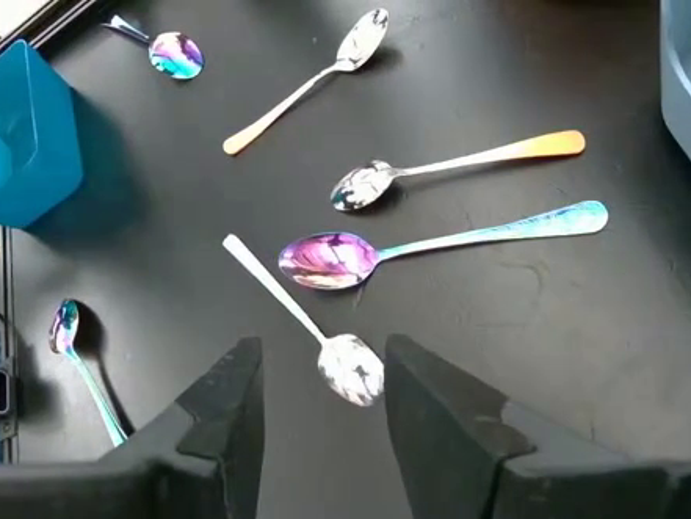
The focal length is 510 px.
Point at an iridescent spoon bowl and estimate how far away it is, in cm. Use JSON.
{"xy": [331, 259], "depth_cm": 34.9}
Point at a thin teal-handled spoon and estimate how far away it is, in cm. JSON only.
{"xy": [63, 331], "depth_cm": 47.0}
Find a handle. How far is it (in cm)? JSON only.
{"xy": [234, 245], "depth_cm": 42.2}
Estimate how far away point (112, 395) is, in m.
0.440
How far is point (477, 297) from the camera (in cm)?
31.9
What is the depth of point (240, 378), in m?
0.081
